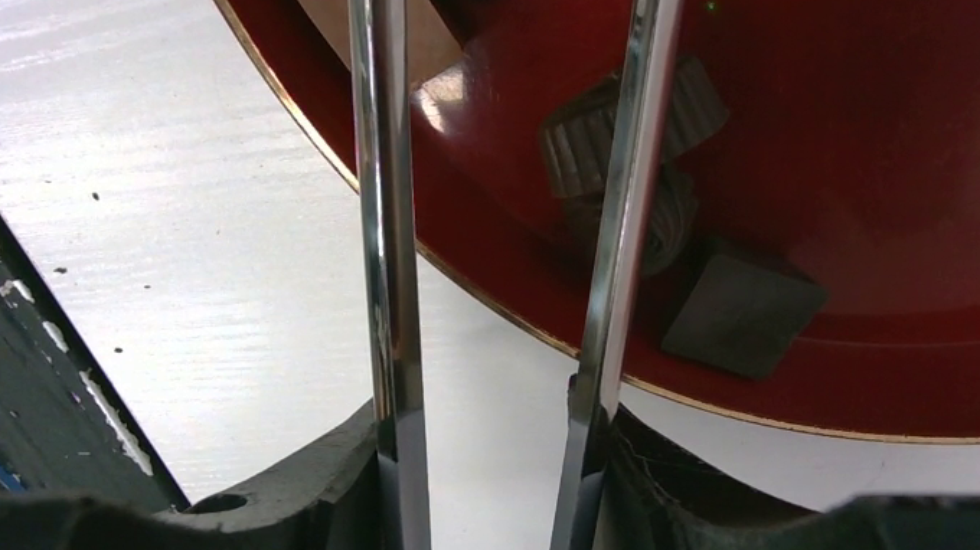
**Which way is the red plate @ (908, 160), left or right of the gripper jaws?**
right

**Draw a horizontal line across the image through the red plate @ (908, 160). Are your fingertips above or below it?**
below

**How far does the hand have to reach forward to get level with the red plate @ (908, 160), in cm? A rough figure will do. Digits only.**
3

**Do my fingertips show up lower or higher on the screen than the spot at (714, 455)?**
higher

